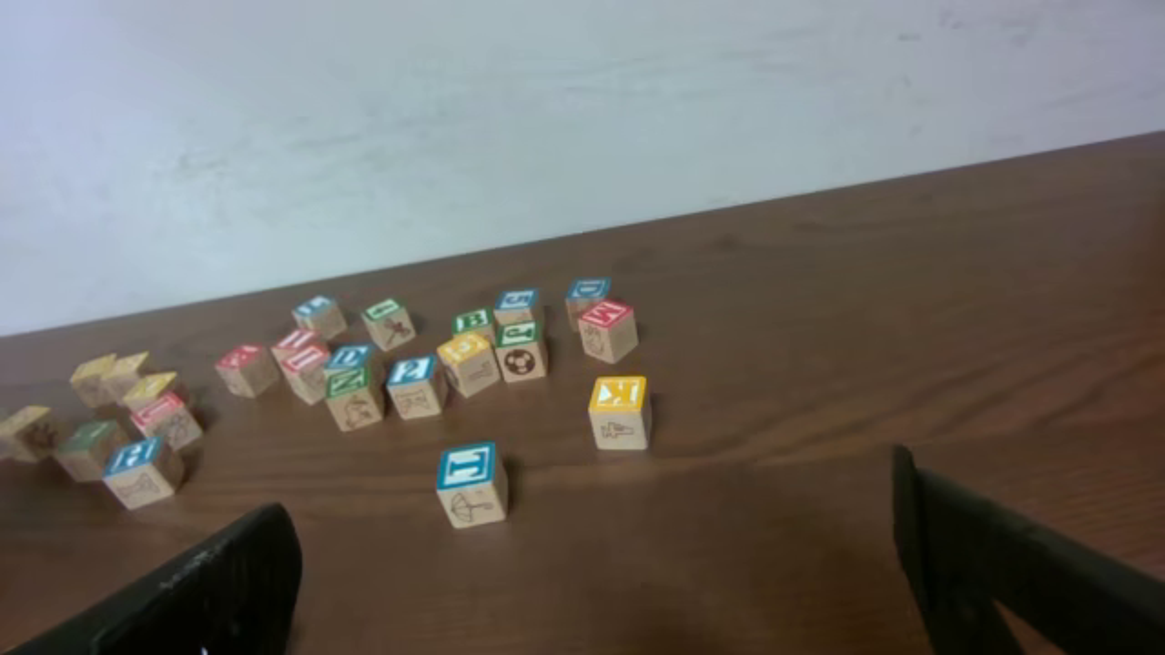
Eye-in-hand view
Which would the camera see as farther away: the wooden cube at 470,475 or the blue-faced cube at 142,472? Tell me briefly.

The blue-faced cube.

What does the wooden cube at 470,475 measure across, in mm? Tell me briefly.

About 37 mm across.

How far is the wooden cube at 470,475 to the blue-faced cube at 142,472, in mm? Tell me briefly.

229 mm

